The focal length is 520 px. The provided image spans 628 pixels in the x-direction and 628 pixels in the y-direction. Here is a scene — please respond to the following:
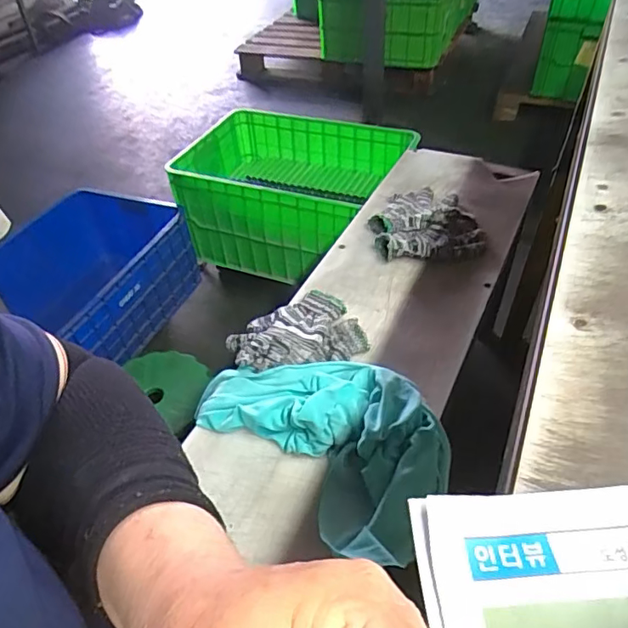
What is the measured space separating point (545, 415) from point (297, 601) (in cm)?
21.5

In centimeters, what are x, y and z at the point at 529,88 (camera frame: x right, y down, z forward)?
(94.3, -98.4, 234.3)

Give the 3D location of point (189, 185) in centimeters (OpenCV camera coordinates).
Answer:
(-34.6, -35.7, 145.0)

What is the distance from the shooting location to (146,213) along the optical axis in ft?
5.294

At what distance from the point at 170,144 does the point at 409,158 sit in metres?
1.732

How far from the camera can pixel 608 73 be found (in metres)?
0.648

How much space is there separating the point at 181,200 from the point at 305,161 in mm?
485

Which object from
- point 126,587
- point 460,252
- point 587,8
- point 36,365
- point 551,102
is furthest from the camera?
point 551,102

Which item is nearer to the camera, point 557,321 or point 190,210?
point 557,321

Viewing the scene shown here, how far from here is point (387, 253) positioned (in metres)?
0.992

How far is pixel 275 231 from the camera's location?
1435mm

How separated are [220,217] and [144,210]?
0.895 ft

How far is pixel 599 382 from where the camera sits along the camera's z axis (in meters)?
0.313

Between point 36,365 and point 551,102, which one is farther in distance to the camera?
point 551,102

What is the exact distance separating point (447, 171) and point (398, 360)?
0.565 m

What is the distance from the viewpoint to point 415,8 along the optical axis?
2.323m

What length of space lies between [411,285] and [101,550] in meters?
0.782

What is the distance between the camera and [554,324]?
35.2 centimetres

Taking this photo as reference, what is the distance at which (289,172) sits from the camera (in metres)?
1.837

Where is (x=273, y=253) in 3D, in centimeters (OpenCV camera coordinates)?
(-11.9, -17.5, 151.4)

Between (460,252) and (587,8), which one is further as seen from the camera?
(587,8)

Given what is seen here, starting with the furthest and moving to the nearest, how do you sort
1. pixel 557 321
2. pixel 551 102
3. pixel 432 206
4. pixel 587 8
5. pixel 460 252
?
1. pixel 551 102
2. pixel 587 8
3. pixel 432 206
4. pixel 460 252
5. pixel 557 321

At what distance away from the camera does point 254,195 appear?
1.375 meters
